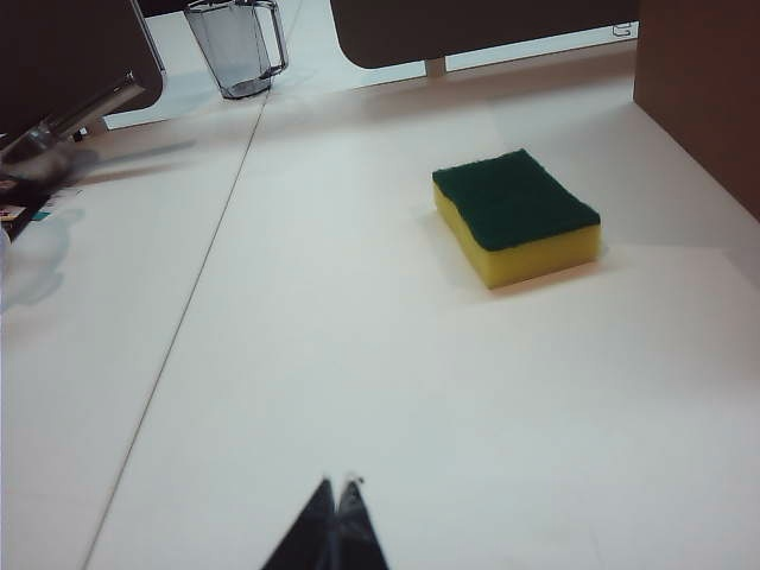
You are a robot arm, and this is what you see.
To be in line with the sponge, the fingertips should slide 8 centimeters to the right.
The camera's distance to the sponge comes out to 32 centimeters.
